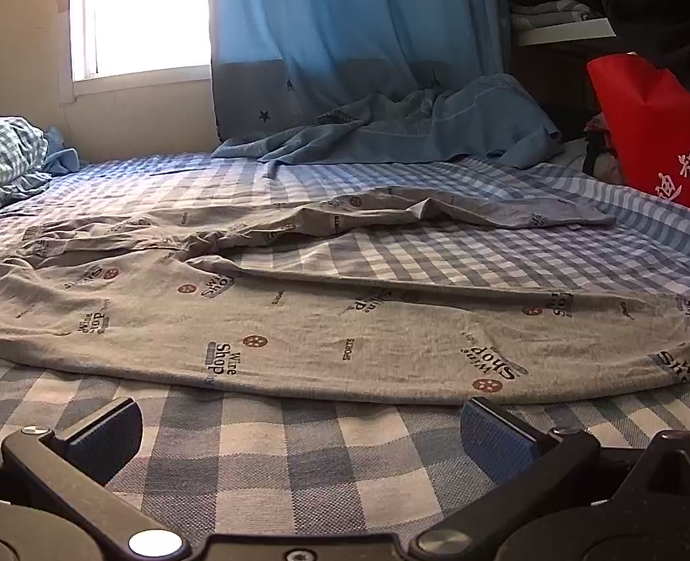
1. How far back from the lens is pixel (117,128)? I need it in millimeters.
1405 millimeters
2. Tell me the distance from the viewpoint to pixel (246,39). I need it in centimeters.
139.3 centimeters
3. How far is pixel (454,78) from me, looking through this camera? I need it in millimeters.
1481 millimeters
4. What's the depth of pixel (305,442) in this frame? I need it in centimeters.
22.9 centimeters
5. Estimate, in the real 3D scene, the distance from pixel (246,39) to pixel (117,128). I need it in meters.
0.500 meters
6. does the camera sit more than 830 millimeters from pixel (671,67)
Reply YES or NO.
NO
